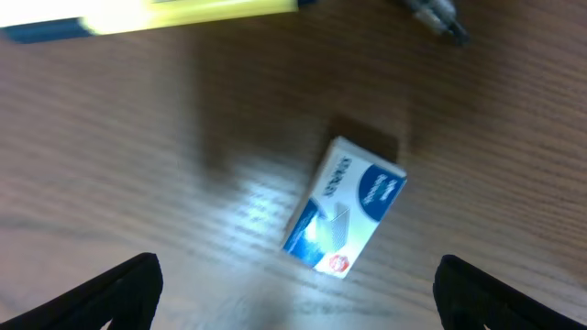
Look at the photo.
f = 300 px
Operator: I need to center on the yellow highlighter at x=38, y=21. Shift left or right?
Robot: Left, no doubt.
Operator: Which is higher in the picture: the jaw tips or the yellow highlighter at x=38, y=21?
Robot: In the picture, the yellow highlighter at x=38, y=21 appears higher than the jaw tips.
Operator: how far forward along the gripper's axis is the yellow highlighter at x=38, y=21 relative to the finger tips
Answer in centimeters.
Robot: 4.4 cm along the approach axis.
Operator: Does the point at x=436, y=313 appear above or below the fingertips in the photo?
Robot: The point at x=436, y=313 appears below the fingertips in the photo.
